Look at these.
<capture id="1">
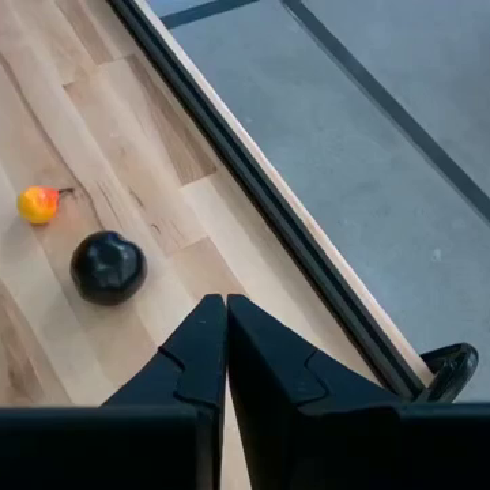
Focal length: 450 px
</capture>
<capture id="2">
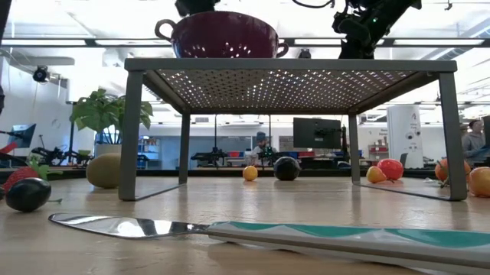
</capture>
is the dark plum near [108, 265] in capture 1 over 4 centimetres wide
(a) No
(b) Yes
b
